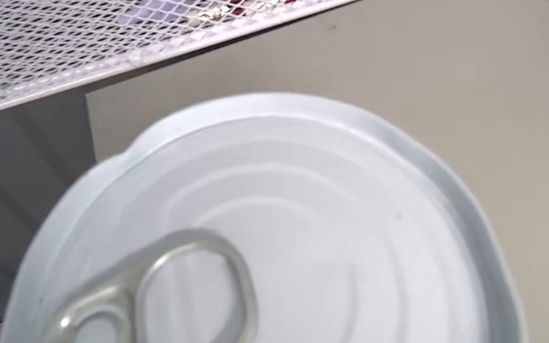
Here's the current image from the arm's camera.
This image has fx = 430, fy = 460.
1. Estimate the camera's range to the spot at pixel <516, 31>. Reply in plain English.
Looks like 18.7 cm.
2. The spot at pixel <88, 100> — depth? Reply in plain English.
About 18.6 cm.
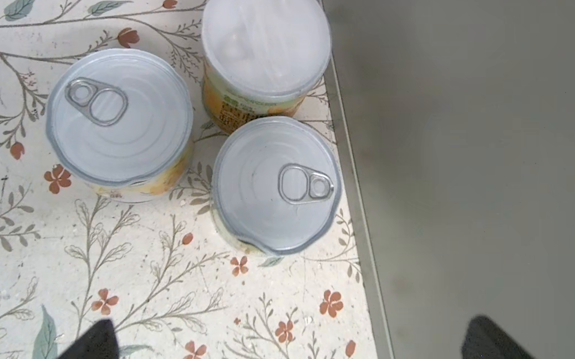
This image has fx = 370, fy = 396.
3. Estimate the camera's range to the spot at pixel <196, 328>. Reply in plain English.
Looks like 25.0 cm.
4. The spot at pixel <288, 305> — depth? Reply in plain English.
About 26.5 cm.
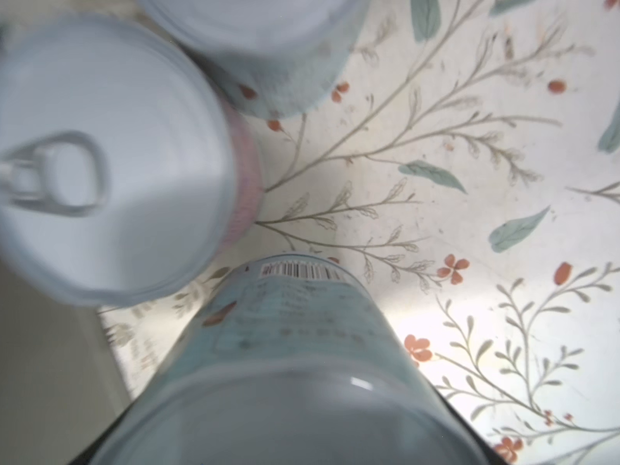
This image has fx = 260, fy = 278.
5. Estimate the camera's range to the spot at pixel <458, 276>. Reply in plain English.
Looks like 14.1 cm.
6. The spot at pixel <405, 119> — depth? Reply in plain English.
About 12.8 cm.
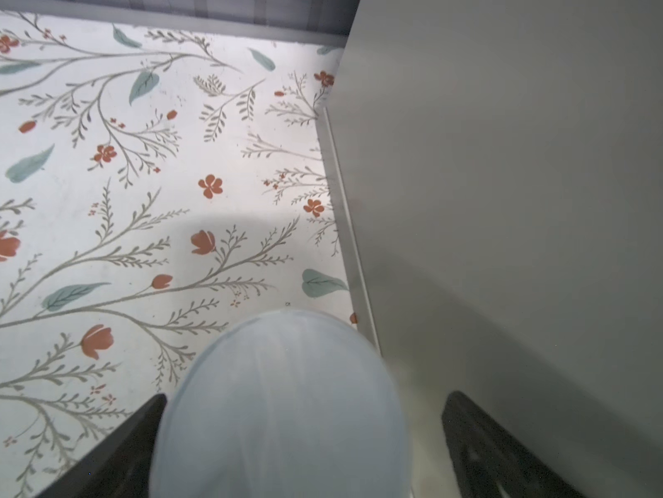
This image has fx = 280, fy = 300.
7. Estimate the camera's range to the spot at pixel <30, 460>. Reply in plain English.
Looks like 11.7 cm.
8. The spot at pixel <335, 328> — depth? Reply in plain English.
About 9.3 cm.
